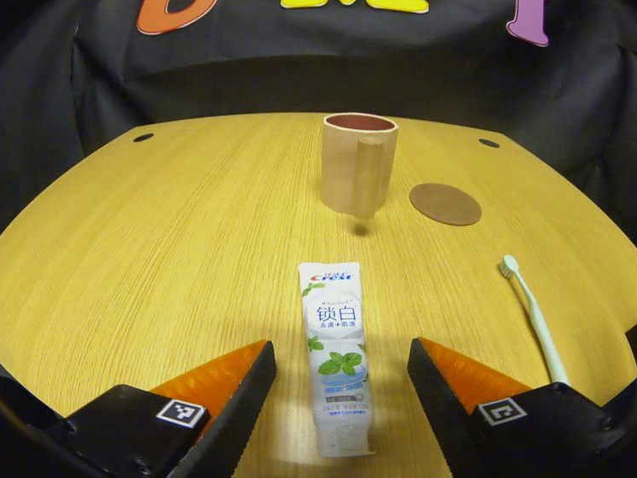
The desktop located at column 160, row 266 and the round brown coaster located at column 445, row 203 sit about thirty-four centimetres from each other.
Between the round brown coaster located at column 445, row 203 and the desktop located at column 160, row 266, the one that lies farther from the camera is the round brown coaster.
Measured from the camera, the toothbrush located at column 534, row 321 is seventeen centimetres away.
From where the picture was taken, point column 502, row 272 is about twenty-three centimetres away.
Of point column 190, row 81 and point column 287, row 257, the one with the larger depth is point column 190, row 81.
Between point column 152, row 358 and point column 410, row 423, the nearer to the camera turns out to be point column 410, row 423.
